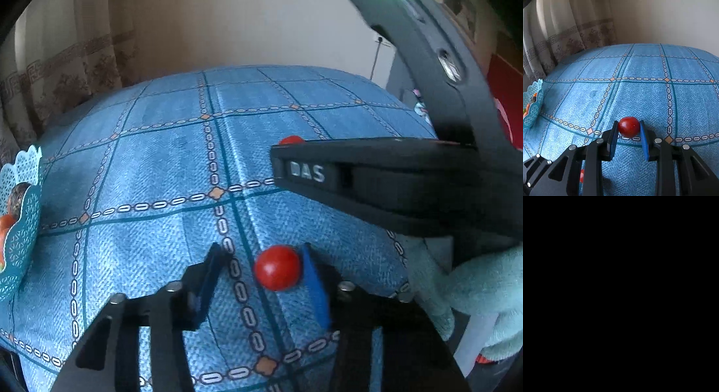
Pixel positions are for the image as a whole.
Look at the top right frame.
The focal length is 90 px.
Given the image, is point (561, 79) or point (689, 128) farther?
point (561, 79)

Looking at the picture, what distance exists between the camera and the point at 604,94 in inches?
7.69

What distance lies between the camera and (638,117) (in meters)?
0.146

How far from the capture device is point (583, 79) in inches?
9.81

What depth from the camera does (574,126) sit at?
0.158 m

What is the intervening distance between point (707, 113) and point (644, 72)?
6.70 inches

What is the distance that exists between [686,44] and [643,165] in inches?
44.82

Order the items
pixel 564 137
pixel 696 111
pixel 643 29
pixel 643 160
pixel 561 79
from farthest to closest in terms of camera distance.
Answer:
pixel 643 29, pixel 561 79, pixel 564 137, pixel 696 111, pixel 643 160

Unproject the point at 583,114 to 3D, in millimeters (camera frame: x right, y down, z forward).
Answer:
(-75, 32, 172)

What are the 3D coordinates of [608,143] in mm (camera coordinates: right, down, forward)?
(-12, 41, 79)

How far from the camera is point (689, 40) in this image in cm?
65.2

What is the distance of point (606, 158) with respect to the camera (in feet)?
0.221

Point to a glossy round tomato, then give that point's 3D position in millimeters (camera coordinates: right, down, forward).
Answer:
[629, 127], at (9, 36, 109)

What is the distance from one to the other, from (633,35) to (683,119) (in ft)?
3.393

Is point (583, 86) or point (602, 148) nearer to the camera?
point (602, 148)

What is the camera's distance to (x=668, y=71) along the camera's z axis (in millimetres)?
202

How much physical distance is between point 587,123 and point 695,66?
30.8 cm

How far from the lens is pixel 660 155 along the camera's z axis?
59mm
